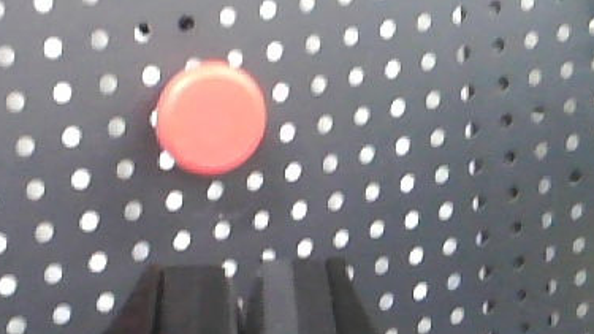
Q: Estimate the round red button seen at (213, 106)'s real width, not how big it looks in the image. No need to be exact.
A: 4 cm
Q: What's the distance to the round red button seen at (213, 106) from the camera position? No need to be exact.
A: 27 cm
